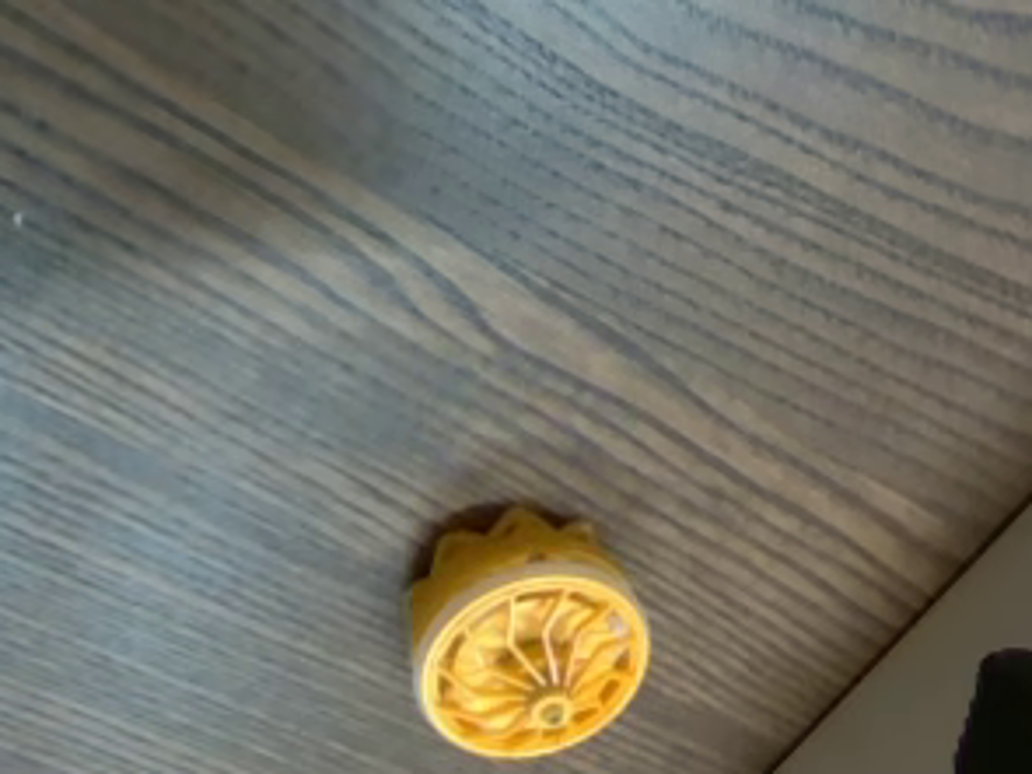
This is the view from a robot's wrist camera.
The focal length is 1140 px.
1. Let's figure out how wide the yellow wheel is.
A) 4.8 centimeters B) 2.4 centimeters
A)
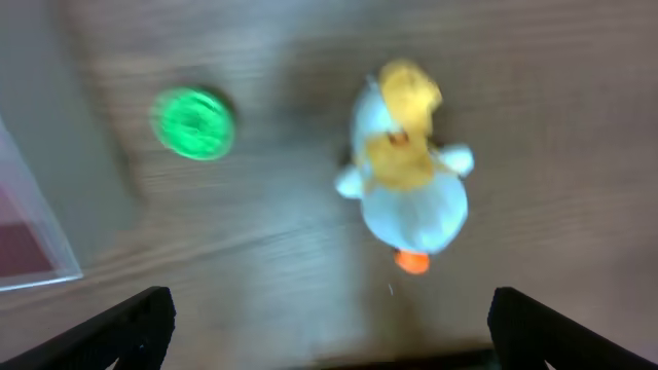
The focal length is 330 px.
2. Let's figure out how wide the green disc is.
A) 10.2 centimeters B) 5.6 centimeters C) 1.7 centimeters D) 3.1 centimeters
B)
